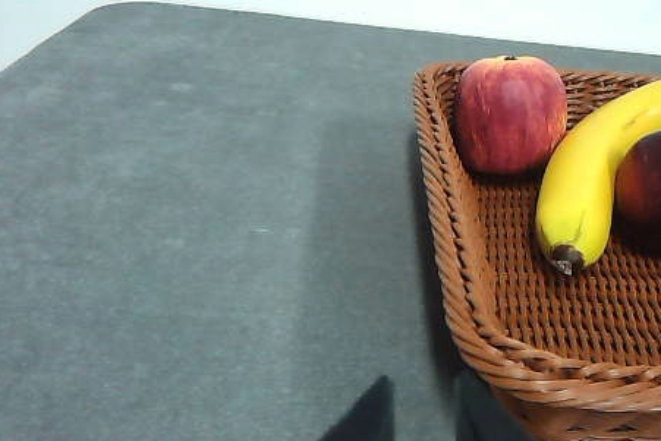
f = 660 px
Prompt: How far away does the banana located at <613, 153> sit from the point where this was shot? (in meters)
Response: I'd say 0.372 m.

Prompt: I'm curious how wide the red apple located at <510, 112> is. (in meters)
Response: I'd put it at 0.066 m.

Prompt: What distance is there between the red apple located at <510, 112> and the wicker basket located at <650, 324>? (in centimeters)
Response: The distance is about 14.1 cm.

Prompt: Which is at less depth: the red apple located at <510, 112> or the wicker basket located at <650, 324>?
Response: It's the wicker basket.

